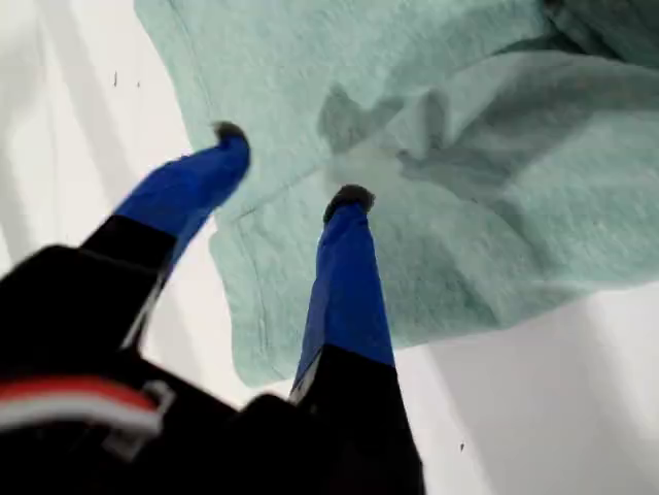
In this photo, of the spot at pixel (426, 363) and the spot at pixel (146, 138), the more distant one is the spot at pixel (146, 138).
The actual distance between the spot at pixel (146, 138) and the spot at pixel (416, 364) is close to 0.221 m.
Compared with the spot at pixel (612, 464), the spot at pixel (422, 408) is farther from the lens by 0.047 m.
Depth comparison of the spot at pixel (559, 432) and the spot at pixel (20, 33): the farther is the spot at pixel (20, 33).
